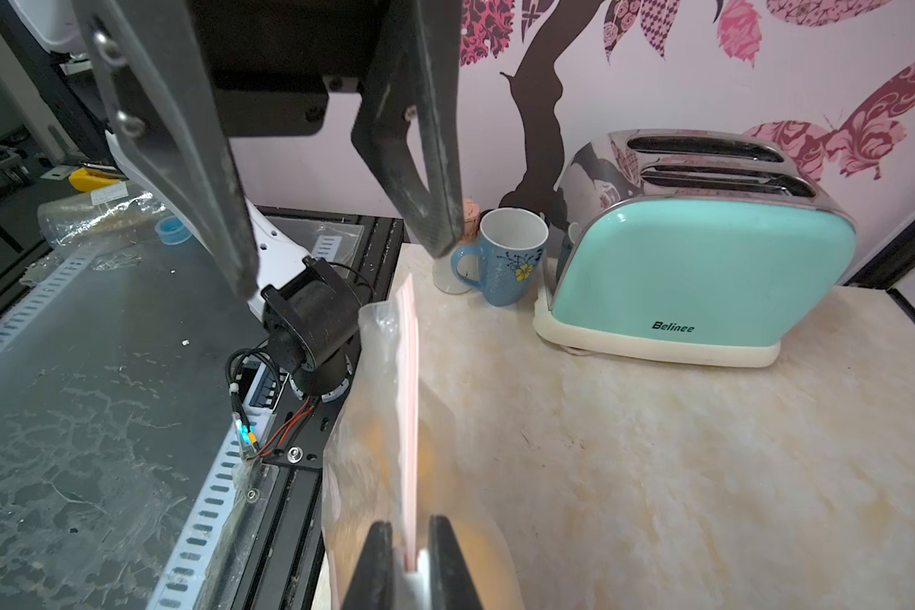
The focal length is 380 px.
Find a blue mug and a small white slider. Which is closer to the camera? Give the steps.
Blue mug: pixel (508, 258), depth ≈ 45.3 cm
Small white slider: pixel (414, 580), depth ≈ 8.1 cm
Depths: 8.1 < 45.3
Answer: small white slider
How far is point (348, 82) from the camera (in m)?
0.15
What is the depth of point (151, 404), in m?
0.43
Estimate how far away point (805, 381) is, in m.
0.45
